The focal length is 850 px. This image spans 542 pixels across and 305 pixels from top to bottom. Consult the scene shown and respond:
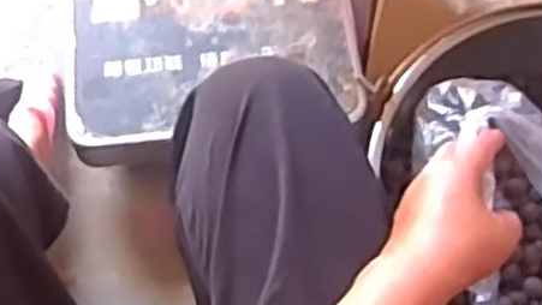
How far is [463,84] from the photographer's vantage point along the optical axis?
0.627 metres

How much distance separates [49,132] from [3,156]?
16.39 inches

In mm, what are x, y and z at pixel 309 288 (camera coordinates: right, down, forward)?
(21, 77, 479)

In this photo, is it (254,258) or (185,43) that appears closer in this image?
(254,258)

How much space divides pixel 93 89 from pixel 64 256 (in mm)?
181

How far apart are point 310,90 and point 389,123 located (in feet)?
0.334

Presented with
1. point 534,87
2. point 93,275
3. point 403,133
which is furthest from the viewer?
point 93,275

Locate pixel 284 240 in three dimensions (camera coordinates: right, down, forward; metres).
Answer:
(0.008, 0.051, 0.495)

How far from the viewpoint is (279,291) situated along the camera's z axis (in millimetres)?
485

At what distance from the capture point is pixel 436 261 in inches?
18.00

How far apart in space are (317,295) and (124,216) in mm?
497

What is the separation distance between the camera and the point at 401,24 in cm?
81.4

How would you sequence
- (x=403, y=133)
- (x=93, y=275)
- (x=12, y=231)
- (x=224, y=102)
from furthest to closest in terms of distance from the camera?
(x=93, y=275), (x=403, y=133), (x=224, y=102), (x=12, y=231)

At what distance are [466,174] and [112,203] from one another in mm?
520

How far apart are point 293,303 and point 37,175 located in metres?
0.204

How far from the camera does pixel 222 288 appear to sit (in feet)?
1.760

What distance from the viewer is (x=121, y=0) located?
0.932 meters

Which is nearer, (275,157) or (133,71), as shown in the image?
(275,157)

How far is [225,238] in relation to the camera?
0.537 metres

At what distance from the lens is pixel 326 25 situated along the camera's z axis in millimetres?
924

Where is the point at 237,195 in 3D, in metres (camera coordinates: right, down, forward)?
(-0.021, 0.027, 0.535)

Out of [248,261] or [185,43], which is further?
[185,43]

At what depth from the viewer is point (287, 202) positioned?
50.7 cm
